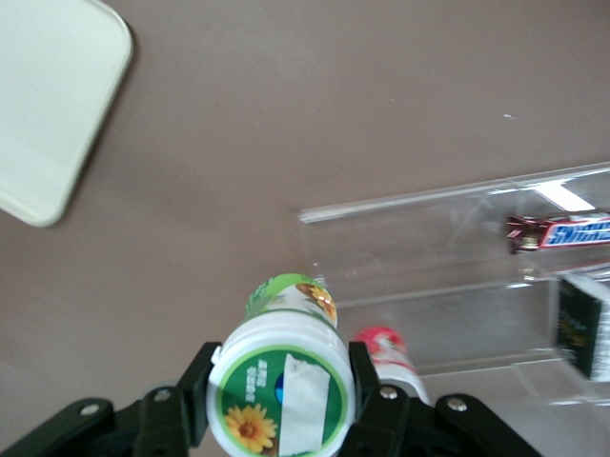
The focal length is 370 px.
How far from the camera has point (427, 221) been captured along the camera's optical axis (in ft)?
1.371

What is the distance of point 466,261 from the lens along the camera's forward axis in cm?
42.5

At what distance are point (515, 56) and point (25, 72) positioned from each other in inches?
20.84

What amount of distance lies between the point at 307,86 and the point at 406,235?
0.200 meters

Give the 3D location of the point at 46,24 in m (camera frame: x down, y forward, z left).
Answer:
(-0.221, 0.393, 0.284)

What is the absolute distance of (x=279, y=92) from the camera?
1.301 feet

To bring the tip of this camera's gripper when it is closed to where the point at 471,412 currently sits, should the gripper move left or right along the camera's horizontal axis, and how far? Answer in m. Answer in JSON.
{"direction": "right", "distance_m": 0.051}

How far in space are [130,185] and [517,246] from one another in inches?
17.17

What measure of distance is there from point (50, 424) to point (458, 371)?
0.458 metres

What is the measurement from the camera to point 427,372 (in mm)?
460

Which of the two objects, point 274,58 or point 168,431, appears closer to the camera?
point 168,431

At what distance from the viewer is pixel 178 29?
0.388 meters

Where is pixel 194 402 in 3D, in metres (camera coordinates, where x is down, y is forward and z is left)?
(0.053, 0.112, 0.035)

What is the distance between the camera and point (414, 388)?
27.7 centimetres

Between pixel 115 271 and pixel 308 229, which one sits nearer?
pixel 308 229

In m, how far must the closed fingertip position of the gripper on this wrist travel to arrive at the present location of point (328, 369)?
0.033

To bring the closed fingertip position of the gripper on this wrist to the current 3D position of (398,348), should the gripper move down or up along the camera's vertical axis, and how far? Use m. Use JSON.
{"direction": "down", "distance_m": 0.055}

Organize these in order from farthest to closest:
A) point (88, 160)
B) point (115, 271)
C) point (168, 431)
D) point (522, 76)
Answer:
1. point (115, 271)
2. point (88, 160)
3. point (522, 76)
4. point (168, 431)

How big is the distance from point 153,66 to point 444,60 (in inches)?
12.23

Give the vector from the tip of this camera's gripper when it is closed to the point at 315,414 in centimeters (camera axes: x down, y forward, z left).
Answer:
(1.2, -2.7, -1.2)

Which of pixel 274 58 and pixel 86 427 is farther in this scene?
pixel 274 58

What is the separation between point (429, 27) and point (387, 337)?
1.029 ft

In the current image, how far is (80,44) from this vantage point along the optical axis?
0.395 meters

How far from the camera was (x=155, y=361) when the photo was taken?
48.4 centimetres

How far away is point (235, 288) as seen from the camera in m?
0.453

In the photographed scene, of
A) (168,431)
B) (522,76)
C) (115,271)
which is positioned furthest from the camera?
(115,271)

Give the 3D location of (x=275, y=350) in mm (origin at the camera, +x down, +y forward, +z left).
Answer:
(42, 126, 12)
